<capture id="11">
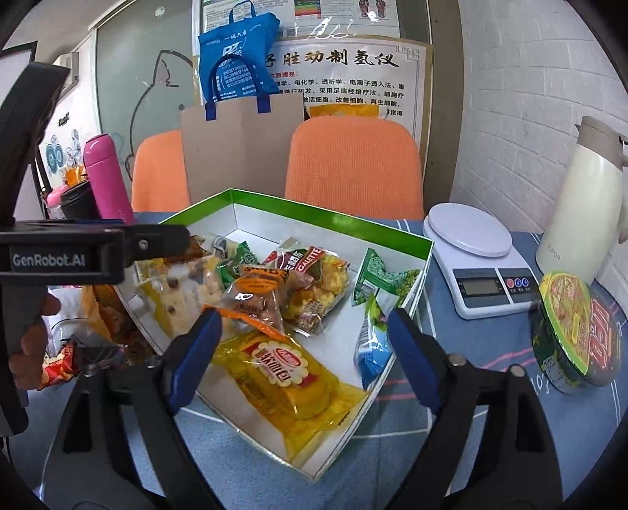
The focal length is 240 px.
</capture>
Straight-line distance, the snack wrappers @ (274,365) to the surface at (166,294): 0.115 m.
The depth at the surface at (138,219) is 0.428 m.
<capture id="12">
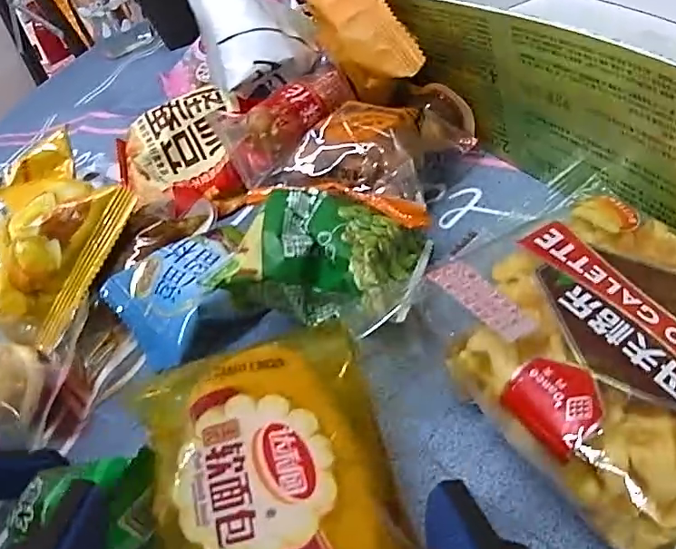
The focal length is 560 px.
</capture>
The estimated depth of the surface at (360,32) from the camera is 0.207 m.
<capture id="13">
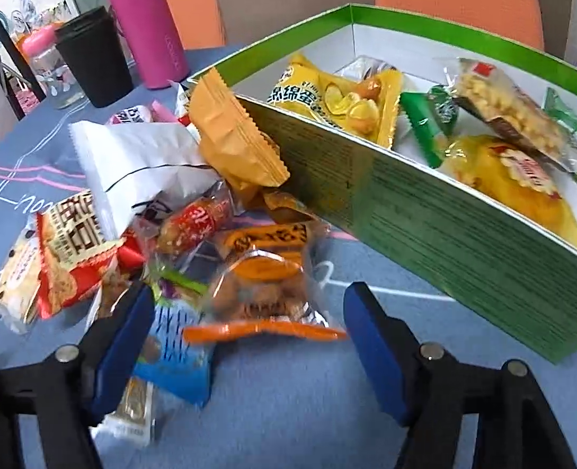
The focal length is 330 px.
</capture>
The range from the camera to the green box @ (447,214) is 0.121 m.
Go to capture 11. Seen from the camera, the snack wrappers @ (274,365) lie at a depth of 0.138 m.
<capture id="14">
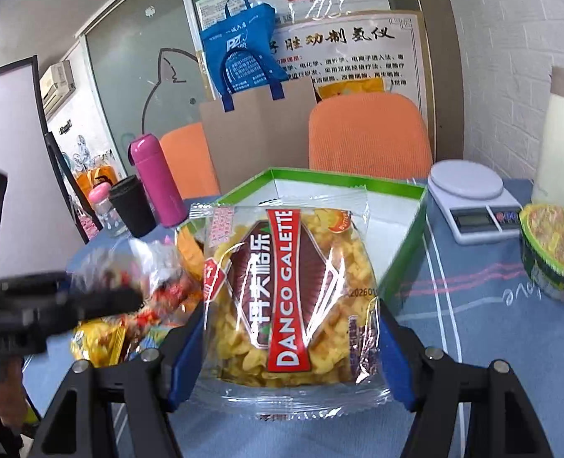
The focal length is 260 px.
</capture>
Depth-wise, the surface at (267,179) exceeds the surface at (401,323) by 0.240 m.
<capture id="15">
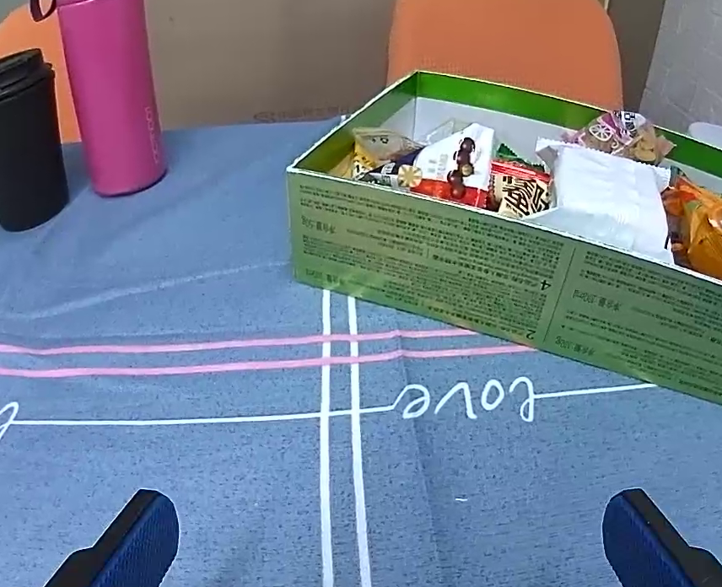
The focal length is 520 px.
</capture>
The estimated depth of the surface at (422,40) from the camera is 0.658 m.
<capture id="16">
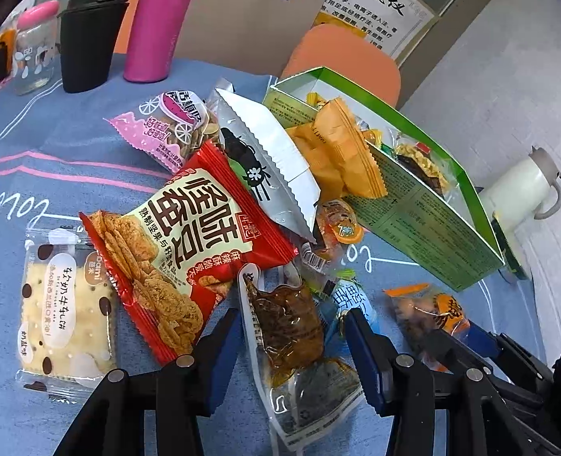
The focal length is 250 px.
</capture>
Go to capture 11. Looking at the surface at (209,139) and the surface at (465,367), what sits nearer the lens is the surface at (465,367).
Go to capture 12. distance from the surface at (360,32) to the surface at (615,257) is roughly 0.130 m
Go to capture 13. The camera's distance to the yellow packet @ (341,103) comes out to 0.204 m.
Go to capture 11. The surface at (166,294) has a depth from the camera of 0.183 m.
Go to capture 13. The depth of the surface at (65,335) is 0.162 m.
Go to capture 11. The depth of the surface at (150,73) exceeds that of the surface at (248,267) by 0.617 m.
